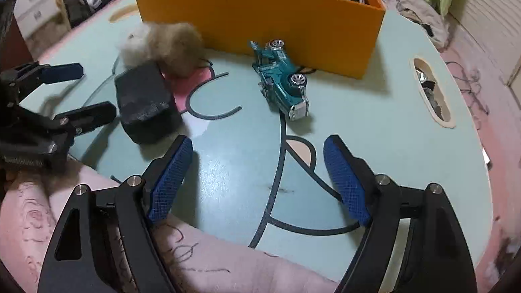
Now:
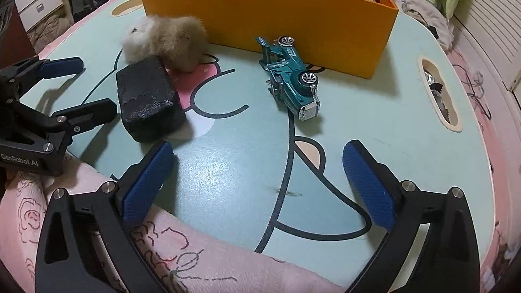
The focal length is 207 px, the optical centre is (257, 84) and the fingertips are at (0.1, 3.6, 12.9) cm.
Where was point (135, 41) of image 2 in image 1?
[133, 46]
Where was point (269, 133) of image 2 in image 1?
[262, 133]
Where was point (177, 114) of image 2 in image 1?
[174, 116]
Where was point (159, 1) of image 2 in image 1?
[155, 8]
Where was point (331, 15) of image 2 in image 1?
[319, 19]
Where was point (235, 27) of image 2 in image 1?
[229, 33]
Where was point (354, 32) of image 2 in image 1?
[343, 35]
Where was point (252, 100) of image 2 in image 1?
[245, 101]
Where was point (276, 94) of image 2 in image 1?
[267, 95]
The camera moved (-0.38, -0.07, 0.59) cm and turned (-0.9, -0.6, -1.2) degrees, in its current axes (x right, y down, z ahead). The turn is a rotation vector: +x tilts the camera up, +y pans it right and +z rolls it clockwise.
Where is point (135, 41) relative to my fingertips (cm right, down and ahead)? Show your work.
Same point in image 1: (133, 46)
Lens distortion: too large to triangulate
Estimated depth ≈ 16.2 cm
Right of the camera ≈ -11.1 cm
Down from the camera ≈ -3.9 cm
From the fingertips = (right, down, depth) - fingertips = (-11.1, -3.9, 16.2) - (0.1, 3.6, 12.9) = (-11.2, -7.5, 3.3) cm
Would closing now pinch that exact spot? no
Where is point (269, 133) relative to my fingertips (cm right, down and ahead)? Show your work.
Same point in image 1: (262, 133)
Lens distortion: small
With the camera's turn undone = (262, 133) rotated by (0.9, 0.6, 1.2) degrees = (263, 130)
Disparity in x = 263 - 269 = -6 px, too small to triangulate
Estimated depth ≈ 12.6 cm
Right of the camera = (x - centre x) × depth / focal length = (269 - 257) × 12.6 / 207 = 0.7 cm
Down from the camera = (y - centre y) × depth / focal length = (133 - 84) × 12.6 / 207 = 3.0 cm
From the fingertips = (right, down, depth) - fingertips = (0.7, 3.0, 12.6) - (0.1, 3.6, 12.9) = (0.6, -0.6, -0.3) cm
Would closing now pinch that exact spot? yes
